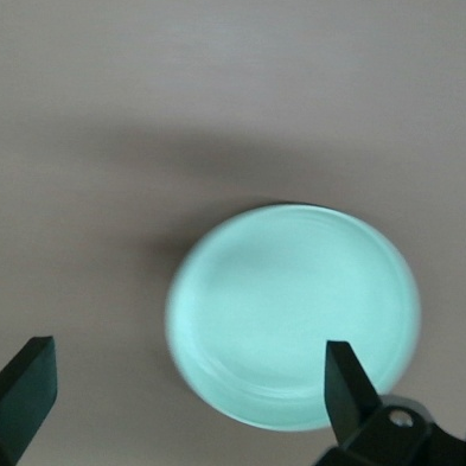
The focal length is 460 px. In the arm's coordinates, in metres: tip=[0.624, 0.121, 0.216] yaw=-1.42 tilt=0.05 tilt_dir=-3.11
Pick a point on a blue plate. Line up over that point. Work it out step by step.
Blue plate: at (286, 279)
Where the gripper would land: (210, 212)
Error right in the image ~ 0.062 m
Error up in the image ~ -0.056 m
Image right, in the arm's axes = (cos(yaw), sin(yaw)) = (cos(-1.42), sin(-1.42)) = (0.150, -0.989)
Image up, in the arm's axes = (-sin(yaw), cos(yaw)) = (0.989, 0.150)
Move = error right * image right + error up * image up = 0.062 * (0.150, -0.989) + (-0.056) * (0.989, 0.150) = (-0.046, -0.070) m
New position = tip + move = (0.624, 0.121) + (-0.046, -0.070) = (0.578, 0.051) m
Distance to move = sqrt((-0.046)**2 + (-0.070)**2) = 0.084 m
Lined up already (within 0.02 m)? 0.084 >= 0.02, so no
